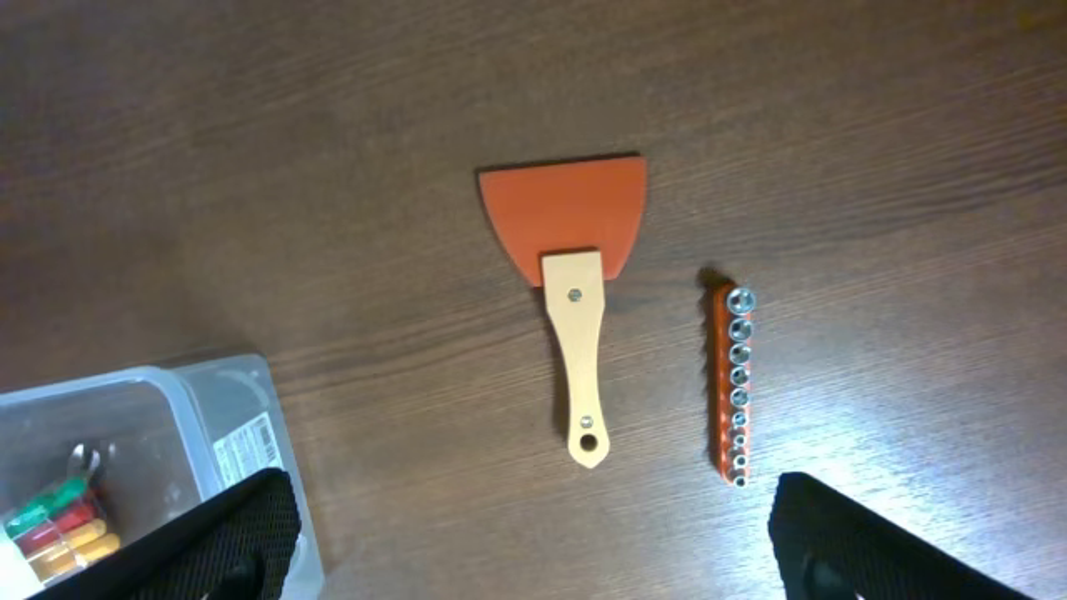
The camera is 33.2 cm above the work surface.
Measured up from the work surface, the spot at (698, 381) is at 0.0 cm.
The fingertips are 24.1 cm off the work surface.
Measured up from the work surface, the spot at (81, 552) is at 3.4 cm.
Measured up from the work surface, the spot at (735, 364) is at 1.6 cm.
